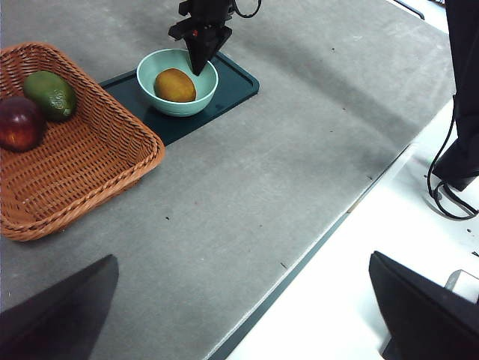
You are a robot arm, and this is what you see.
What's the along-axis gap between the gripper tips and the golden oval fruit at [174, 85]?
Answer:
Around 42.6cm forward.
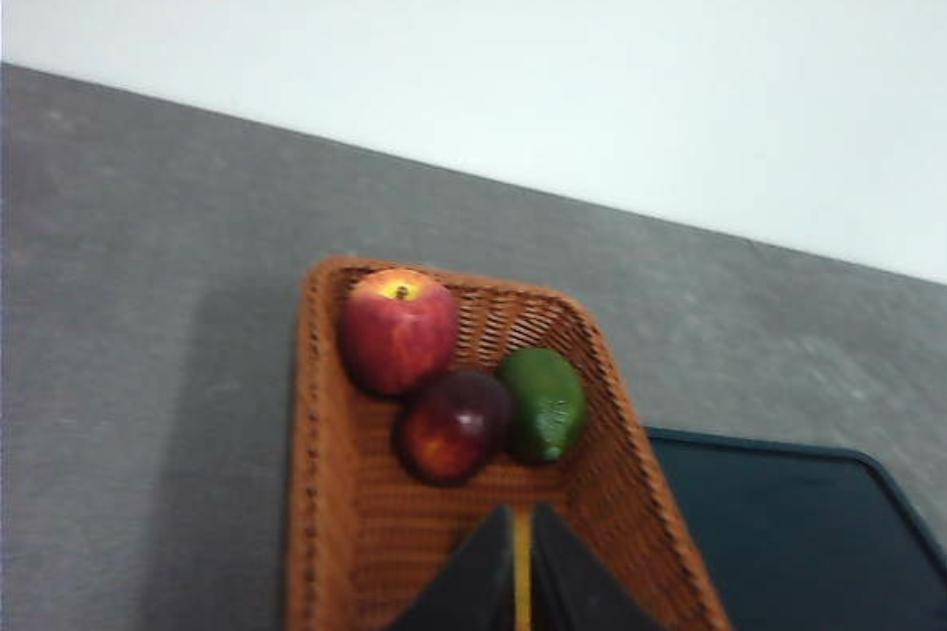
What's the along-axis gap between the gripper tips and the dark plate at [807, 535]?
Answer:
Around 31.5cm forward.
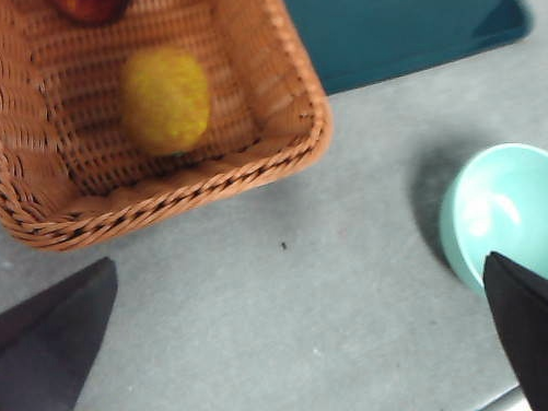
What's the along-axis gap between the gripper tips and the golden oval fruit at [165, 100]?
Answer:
Around 18.7cm forward.
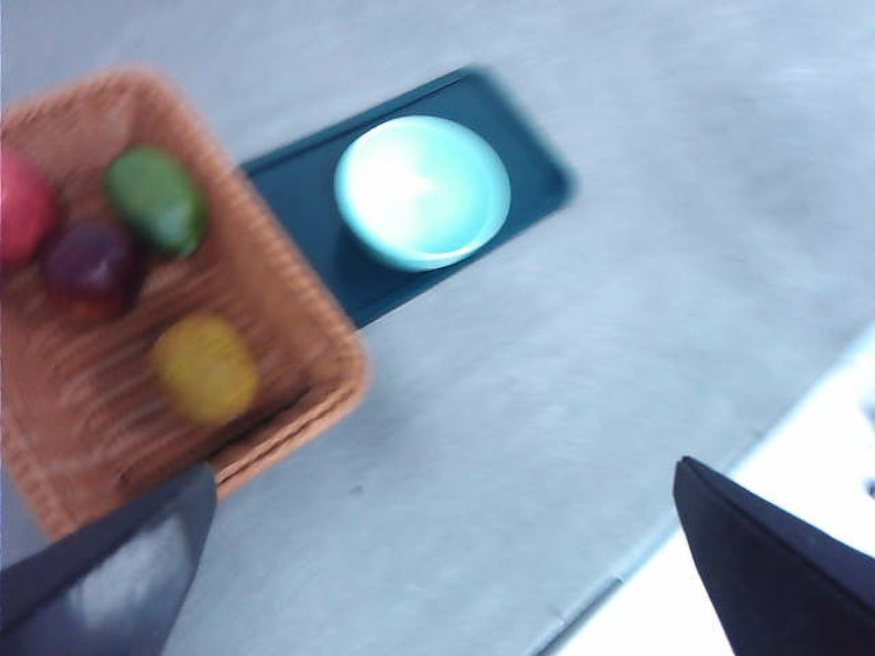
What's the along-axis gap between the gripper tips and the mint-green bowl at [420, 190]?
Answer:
Around 41.0cm forward.
